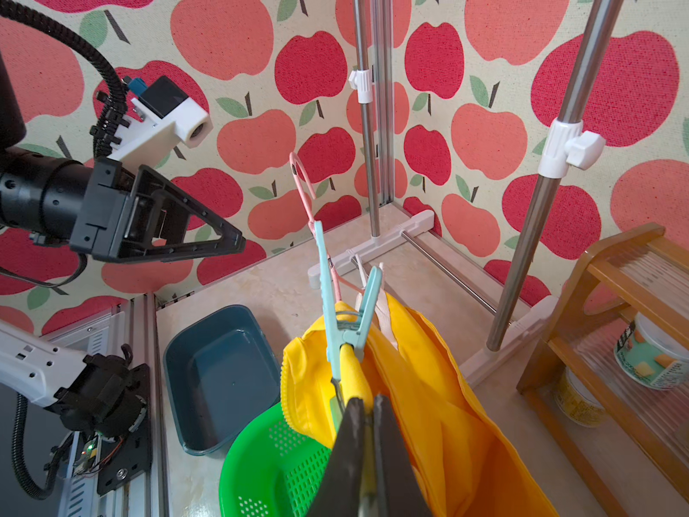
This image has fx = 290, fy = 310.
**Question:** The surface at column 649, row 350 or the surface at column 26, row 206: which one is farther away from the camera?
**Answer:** surface at column 649, row 350

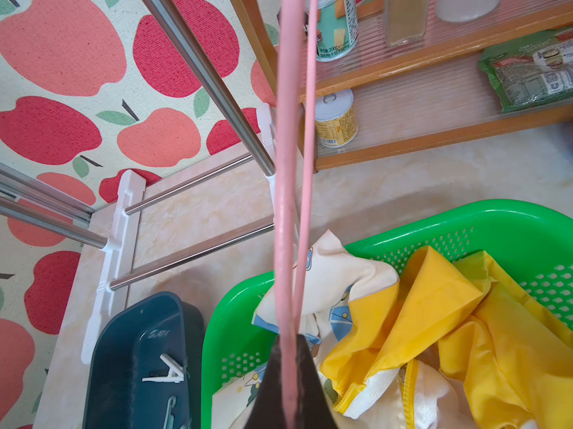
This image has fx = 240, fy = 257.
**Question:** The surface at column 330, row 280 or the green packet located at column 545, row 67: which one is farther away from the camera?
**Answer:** green packet located at column 545, row 67

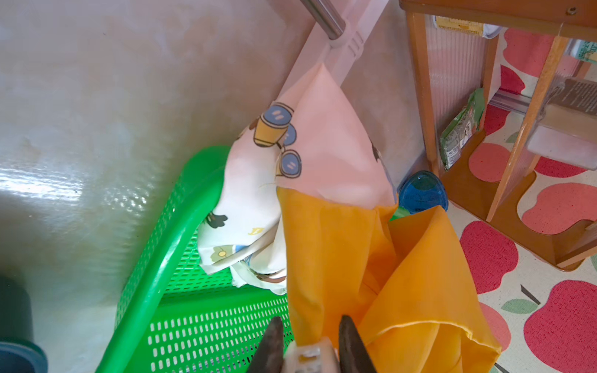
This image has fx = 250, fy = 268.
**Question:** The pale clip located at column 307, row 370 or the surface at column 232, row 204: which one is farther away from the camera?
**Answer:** surface at column 232, row 204

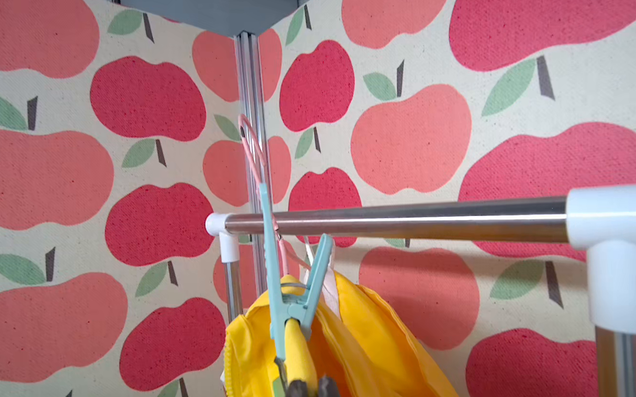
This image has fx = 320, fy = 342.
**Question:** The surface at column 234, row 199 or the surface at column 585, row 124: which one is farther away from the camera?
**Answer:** surface at column 234, row 199

